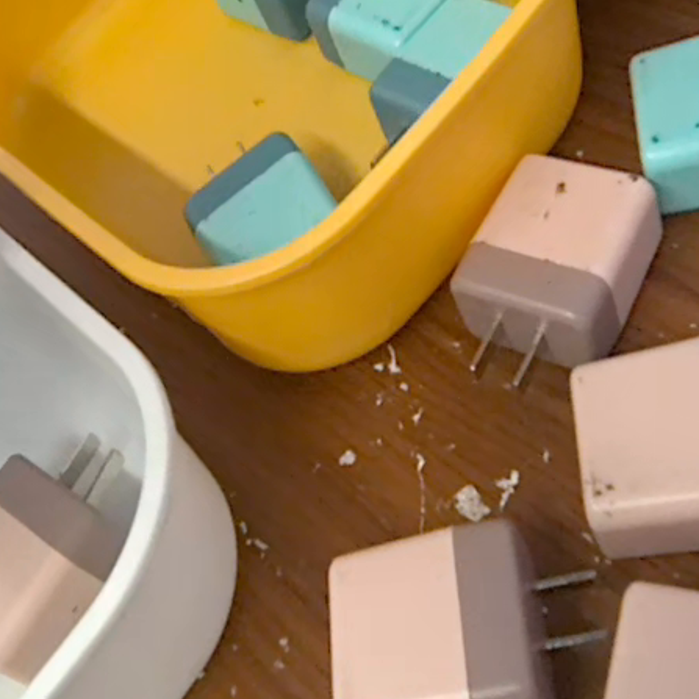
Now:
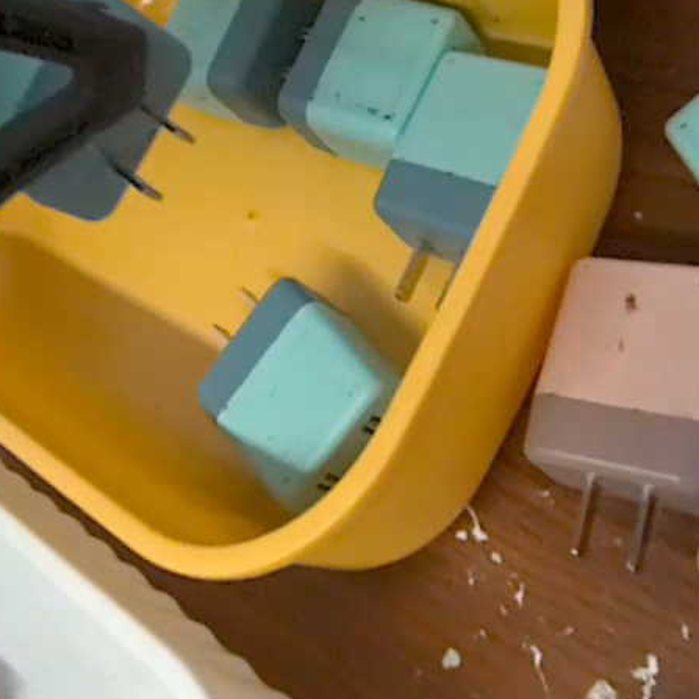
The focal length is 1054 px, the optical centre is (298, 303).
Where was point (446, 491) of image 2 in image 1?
[373, 315]
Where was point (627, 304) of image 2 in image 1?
[558, 187]
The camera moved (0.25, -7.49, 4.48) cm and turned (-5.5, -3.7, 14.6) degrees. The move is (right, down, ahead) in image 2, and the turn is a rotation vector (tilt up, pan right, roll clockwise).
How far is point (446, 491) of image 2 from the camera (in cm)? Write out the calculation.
Same point in image 1: (373, 315)
Lens distortion: small, but non-square pixels can throw off triangulation
Depth ≈ 24.1 cm
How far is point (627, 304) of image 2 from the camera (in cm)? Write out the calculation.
Same point in image 1: (558, 187)
Lens distortion: small, but non-square pixels can throw off triangulation
Depth ≈ 22.9 cm
